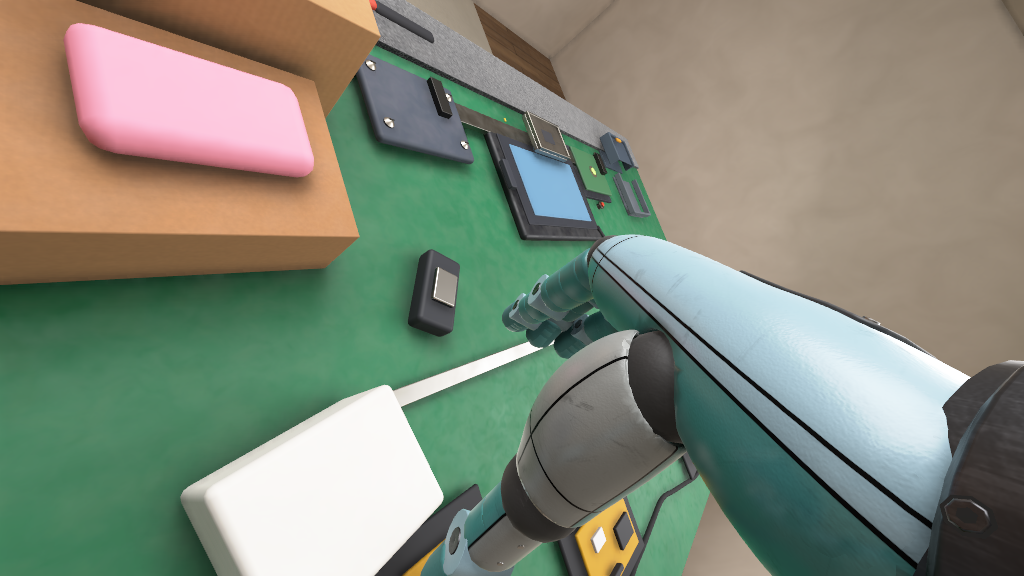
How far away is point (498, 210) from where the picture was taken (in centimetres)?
101.6

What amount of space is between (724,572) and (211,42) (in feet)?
9.516

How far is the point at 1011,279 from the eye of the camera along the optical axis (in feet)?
7.559

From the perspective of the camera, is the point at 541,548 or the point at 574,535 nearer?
the point at 541,548

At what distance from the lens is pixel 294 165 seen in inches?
17.65

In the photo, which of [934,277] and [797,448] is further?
[934,277]

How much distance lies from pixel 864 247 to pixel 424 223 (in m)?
3.382

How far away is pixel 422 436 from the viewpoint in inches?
24.23

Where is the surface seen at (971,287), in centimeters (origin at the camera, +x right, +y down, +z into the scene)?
(302.2, -0.3, 240.6)

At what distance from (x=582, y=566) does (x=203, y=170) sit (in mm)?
921

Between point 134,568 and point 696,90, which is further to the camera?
point 696,90

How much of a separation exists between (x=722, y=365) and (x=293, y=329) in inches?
22.87

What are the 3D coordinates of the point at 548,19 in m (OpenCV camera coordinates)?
(0.356, -2.618, 3.568)

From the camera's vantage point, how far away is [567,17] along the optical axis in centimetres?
362.2

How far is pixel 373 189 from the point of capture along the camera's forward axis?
28.37 inches

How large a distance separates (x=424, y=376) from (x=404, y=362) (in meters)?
0.046

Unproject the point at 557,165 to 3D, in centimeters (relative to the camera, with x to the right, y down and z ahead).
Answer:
(16.5, -44.4, 132.7)

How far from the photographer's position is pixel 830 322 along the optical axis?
2.59 inches

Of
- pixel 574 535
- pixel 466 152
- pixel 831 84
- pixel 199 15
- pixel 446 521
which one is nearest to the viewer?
pixel 199 15

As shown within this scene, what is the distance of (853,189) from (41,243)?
384.1cm

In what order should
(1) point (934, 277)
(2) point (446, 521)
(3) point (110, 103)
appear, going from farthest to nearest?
(1) point (934, 277) → (2) point (446, 521) → (3) point (110, 103)

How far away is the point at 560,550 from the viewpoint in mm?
732

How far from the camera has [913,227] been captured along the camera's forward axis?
8.328ft
